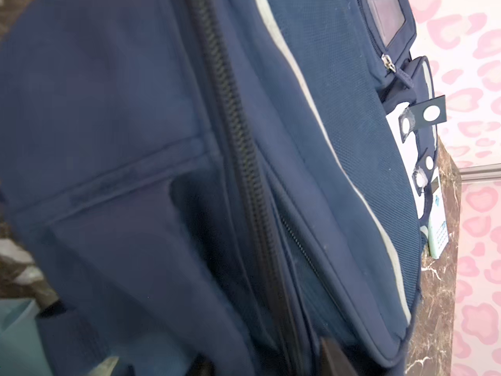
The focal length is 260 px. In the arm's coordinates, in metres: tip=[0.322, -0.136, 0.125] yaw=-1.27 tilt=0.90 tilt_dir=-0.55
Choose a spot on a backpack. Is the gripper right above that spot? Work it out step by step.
Backpack: pixel (220, 162)
Where the gripper would land: (270, 351)
Offset right in the image ~ -0.029 m
Offset up in the image ~ 0.059 m
Image right, in the arm's axes = (cos(yaw), sin(yaw)) = (cos(-1.27), sin(-1.27)) = (0.296, -0.955)
Image up, in the arm's axes = (-sin(yaw), cos(yaw)) = (0.955, 0.296)
Move = offset right * image right + offset up * image up = -0.029 * (0.296, -0.955) + 0.059 * (0.955, 0.296) = (0.048, 0.045) m
Target = tip + move = (0.322, -0.136) + (0.048, 0.045) = (0.370, -0.091) m
Length of the move = sqrt(0.048**2 + 0.045**2) = 0.066 m
Lined up (within 0.02 m)? 0.066 >= 0.02, so no
